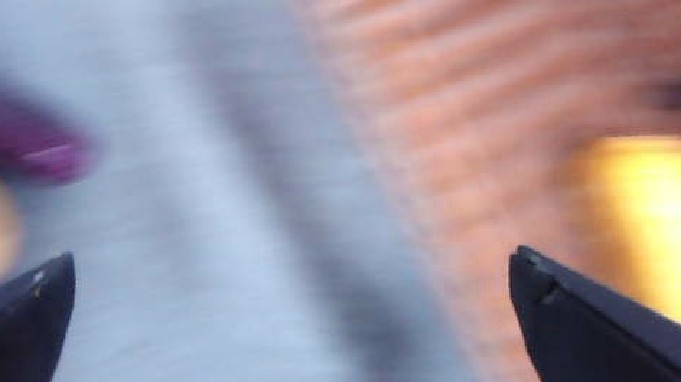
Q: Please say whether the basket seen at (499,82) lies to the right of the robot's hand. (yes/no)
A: yes
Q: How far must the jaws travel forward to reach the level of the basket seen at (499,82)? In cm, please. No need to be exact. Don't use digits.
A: twenty-six centimetres
